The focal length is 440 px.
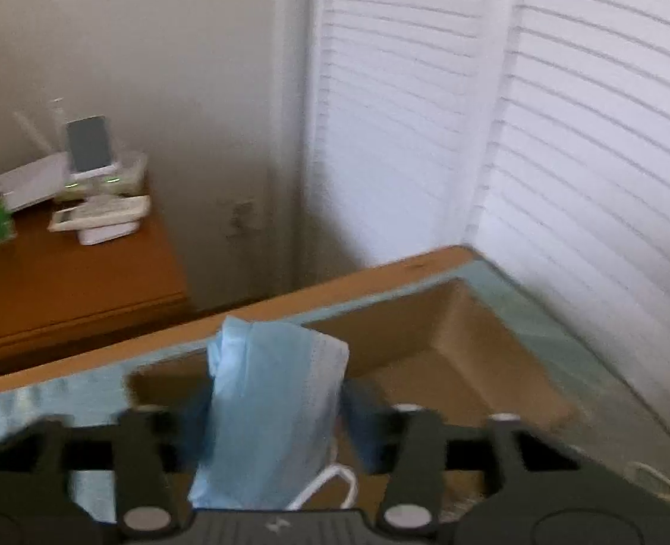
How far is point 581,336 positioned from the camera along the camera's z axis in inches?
15.28

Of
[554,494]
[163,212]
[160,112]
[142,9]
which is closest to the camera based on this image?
[554,494]

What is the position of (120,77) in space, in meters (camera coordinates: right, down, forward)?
(-0.357, -0.341, 0.643)

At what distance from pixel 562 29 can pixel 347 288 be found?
12.42 inches

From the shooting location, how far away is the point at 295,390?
0.131 m

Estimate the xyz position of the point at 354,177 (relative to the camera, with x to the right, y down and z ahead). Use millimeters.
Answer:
(36, -165, 760)

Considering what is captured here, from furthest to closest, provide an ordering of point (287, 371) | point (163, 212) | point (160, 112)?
1. point (163, 212)
2. point (160, 112)
3. point (287, 371)

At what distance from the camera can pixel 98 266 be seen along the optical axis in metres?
0.476

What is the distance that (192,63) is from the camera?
0.699m

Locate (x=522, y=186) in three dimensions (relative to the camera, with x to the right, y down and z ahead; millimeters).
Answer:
(192, -87, 417)

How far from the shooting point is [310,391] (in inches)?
5.18

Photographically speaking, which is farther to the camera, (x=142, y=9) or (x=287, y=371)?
(x=142, y=9)

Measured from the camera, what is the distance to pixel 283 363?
0.134 m

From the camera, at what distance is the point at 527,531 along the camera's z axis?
0.055 metres

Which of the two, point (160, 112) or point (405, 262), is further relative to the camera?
point (160, 112)

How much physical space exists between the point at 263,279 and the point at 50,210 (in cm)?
56.9

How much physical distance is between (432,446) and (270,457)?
0.058 metres

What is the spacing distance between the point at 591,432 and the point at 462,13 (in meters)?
0.448

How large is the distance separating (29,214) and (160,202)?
0.963 ft

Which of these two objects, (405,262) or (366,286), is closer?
(366,286)

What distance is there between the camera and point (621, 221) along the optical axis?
0.326 metres

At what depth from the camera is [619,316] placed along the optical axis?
0.345 metres

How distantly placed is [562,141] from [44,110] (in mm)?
748
